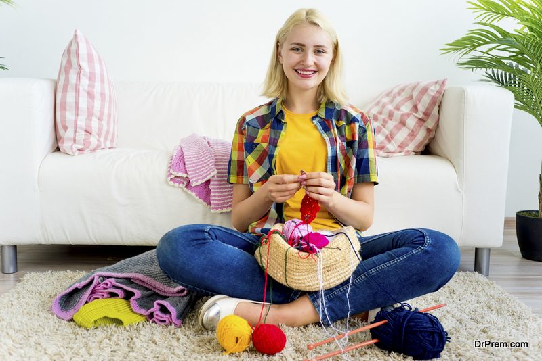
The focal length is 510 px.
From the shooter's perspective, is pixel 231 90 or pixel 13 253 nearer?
pixel 13 253

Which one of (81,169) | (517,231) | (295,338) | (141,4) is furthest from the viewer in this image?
(141,4)

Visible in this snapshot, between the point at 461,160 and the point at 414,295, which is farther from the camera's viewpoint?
the point at 461,160

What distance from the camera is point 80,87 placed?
6.52 ft

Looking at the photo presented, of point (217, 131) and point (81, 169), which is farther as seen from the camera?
point (217, 131)

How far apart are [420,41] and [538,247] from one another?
1206 millimetres

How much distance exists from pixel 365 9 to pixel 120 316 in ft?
6.66

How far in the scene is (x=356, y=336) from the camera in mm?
1269

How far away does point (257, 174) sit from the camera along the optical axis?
149 cm

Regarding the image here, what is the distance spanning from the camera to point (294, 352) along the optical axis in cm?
118

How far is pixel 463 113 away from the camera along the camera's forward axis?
185 cm

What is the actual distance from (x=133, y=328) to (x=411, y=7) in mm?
2157

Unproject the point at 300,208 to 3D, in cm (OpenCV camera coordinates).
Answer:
(8, 7, 136)

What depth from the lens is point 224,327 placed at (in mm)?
1156

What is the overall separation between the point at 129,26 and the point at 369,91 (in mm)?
1284

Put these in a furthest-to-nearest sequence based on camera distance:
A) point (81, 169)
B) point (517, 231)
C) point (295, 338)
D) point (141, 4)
1. point (141, 4)
2. point (517, 231)
3. point (81, 169)
4. point (295, 338)

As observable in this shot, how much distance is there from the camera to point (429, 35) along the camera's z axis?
2684 millimetres

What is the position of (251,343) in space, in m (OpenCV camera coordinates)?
(-0.05, 0.39, 1.22)

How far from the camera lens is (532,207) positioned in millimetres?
2781

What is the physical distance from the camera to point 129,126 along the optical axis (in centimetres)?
233

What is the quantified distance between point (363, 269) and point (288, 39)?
25.7 inches

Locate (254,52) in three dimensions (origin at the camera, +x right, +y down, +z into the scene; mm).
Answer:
(-87, -672, 2688)

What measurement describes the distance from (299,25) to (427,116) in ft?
2.78
